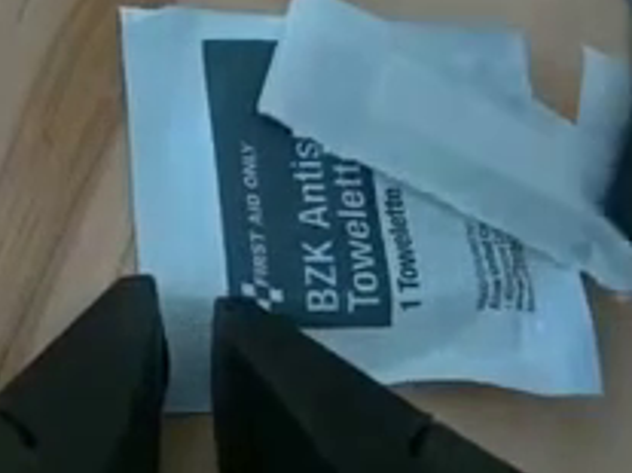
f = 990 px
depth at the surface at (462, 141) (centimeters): 12
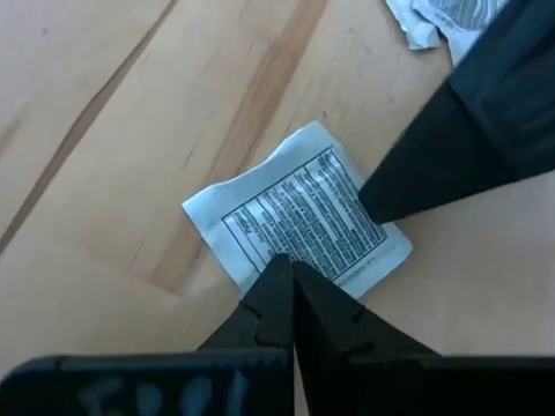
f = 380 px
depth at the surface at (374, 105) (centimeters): 11
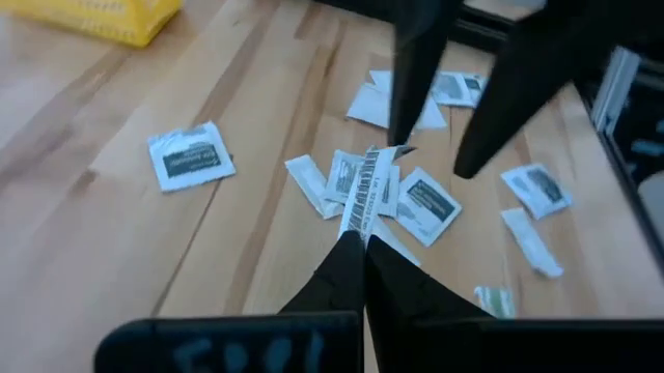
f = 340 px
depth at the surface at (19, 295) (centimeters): 18
